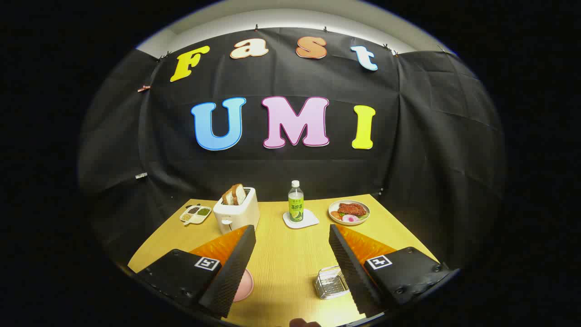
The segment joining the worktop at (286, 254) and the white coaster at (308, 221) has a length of 210 millimeters.
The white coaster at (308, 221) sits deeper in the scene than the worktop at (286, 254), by 175 millimeters.
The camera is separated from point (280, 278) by 318 millimeters.
